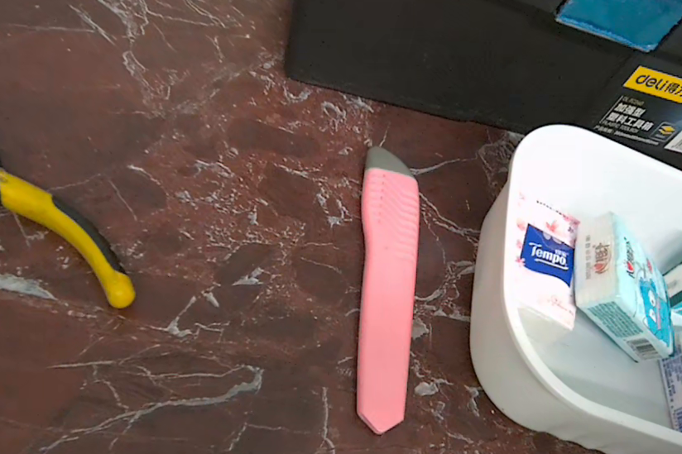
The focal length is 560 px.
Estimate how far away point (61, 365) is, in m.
0.239
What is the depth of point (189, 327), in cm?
26.5
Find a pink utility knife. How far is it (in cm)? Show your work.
Position in the image: (386, 180)
Opposite edges: (384, 432), (392, 154)
Apparent span = sqrt((392 - 384)^2 + (432 - 154)^2) = 278 px
Actual span ≈ 15.3 cm
Depth = focal length * actual span / apparent span = 560 * 15.3 / 278 = 30.8 cm
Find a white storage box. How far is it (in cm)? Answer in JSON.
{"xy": [574, 401], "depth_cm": 23.9}
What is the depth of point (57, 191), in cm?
27.2
